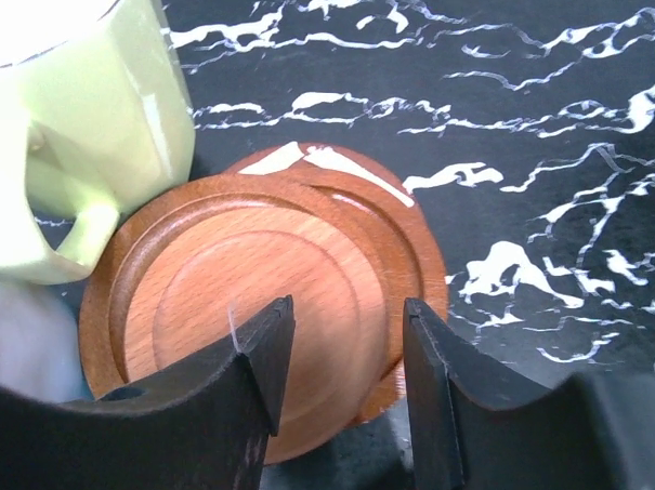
Operator: Laying a cloth over one half of the frame, right or left, which half leaves the yellow mug seen at column 51, row 97 covered?
Robot: left
Operator: Which side of the photo is the yellow mug seen at column 51, row 97 on, right or left?
Robot: left
